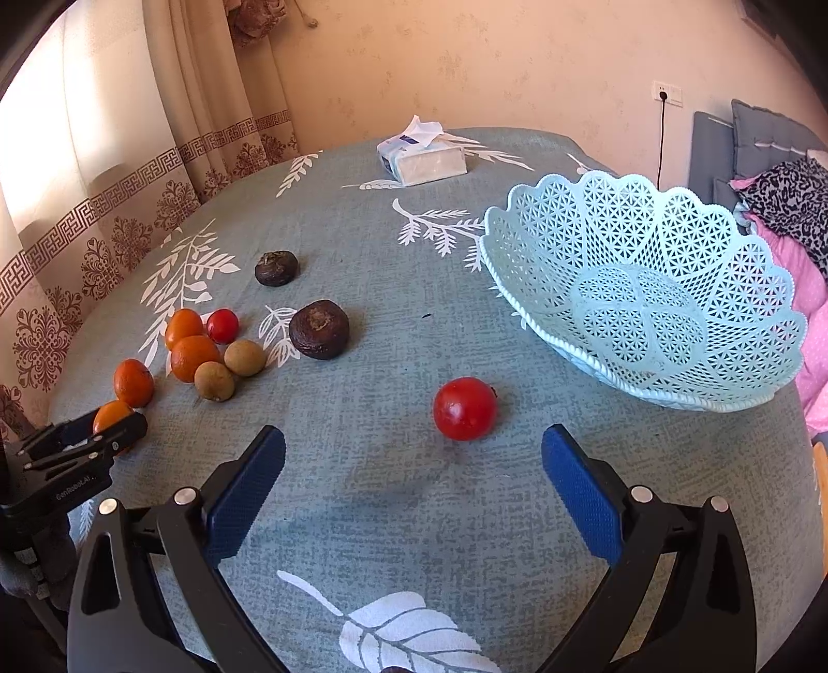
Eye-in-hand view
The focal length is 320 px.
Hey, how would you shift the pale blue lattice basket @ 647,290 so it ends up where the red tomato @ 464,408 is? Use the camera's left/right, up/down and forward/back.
5.6 inches left, then 2.5 inches down, then 1.7 inches back
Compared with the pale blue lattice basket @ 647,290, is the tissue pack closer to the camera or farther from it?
farther
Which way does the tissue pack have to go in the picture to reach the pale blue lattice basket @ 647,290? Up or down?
down
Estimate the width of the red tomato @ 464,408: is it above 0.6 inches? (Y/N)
Y
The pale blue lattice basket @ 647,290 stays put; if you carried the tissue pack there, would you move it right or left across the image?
right
